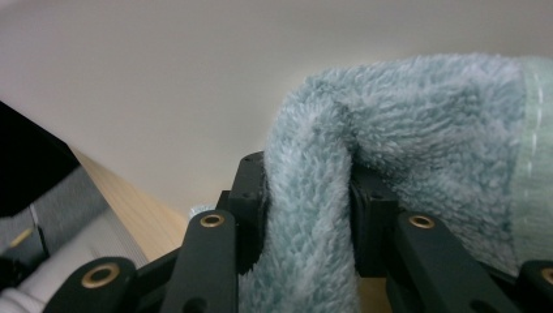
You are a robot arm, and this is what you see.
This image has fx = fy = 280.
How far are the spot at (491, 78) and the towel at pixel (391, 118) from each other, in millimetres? 25mm
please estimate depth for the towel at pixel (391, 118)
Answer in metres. 0.075m
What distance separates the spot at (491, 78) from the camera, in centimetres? 6.9cm
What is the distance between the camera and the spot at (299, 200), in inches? 3.0in
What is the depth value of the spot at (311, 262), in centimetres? 7.1cm
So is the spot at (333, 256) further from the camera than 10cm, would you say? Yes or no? No
